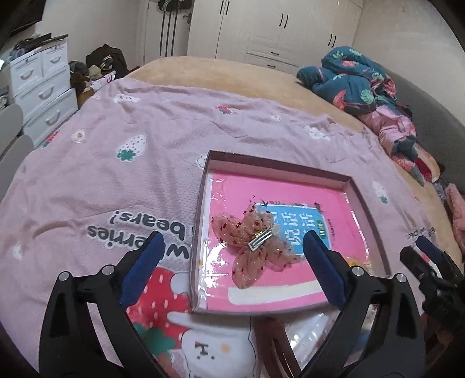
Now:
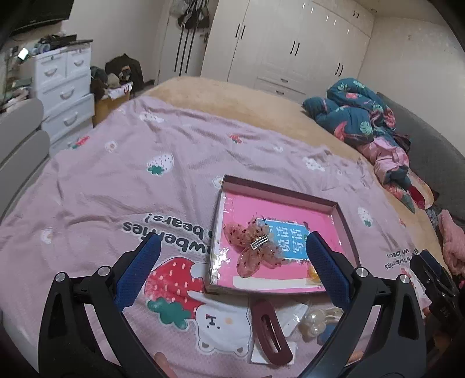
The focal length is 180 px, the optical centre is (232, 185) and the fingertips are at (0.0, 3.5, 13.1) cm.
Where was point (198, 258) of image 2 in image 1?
[180, 266]
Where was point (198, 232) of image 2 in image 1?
[177, 230]
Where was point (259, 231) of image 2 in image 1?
[260, 224]
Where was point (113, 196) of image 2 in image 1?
[77, 194]
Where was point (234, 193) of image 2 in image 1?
[224, 173]
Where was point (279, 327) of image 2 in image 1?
[291, 351]
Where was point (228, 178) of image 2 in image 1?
[215, 155]
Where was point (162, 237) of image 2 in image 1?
[131, 242]
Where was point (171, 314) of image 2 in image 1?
[150, 344]
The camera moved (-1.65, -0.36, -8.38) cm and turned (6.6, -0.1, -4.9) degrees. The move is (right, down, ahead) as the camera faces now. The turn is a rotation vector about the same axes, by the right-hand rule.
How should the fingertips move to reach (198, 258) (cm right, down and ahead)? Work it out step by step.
Same point in image 1: (180, 266)
Lens distortion: too large to triangulate
Depth by eye: about 25.9 cm
Right of the camera: about -5.2 cm
Down from the camera: about 11.3 cm
From the fingertips = (right, down, depth) - fingertips = (-5.2, 11.3, 25.9) - (0.0, 3.5, 13.1) = (-5.2, 7.8, 12.8) cm
Between the fingers? no
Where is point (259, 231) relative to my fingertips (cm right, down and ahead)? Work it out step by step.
Same point in image 1: (260, 224)
Lens distortion: too large to triangulate
Depth by eye: about 29.0 cm
Right of the camera: about 4.6 cm
Down from the camera: about 7.8 cm
From the fingertips = (right, down, depth) - fingertips = (4.6, 7.8, 29.0) - (0.0, 3.5, 13.1) = (4.6, 4.3, 15.9) cm
Between the fingers? no
